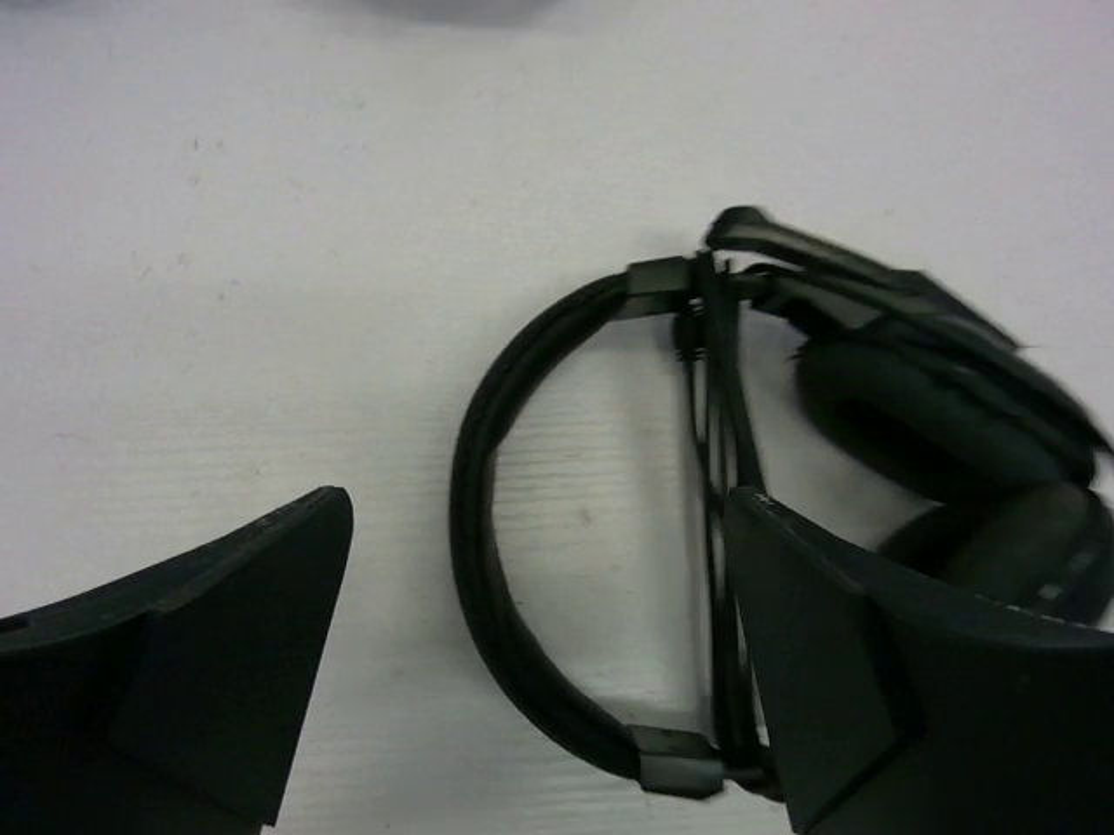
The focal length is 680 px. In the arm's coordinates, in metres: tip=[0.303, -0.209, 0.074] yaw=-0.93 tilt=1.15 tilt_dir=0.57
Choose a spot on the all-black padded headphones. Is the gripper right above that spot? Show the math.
All-black padded headphones: pixel (921, 407)
Going straight down, the gripper lands at: (504, 537)
Gap right in the image ≈ 0.114 m
Gap up in the image ≈ 0.032 m
Image right, in the arm's axes = (cos(yaw), sin(yaw)) = (cos(-0.93), sin(-0.93)) = (0.598, -0.802)
Image up, in the arm's axes = (-sin(yaw), cos(yaw)) = (0.802, 0.598)
Move = gap right × image right + gap up × image up = 0.114 × (0.598, -0.802) + 0.032 × (0.802, 0.598) = (0.094, -0.072) m
Target = tip + move = (0.303, -0.209) + (0.094, -0.072) = (0.397, -0.281) m
Distance to move = √(0.094² + (-0.072)²) = 0.118 m
Lined up (within 0.02 m)? 0.118 ≥ 0.02, so no
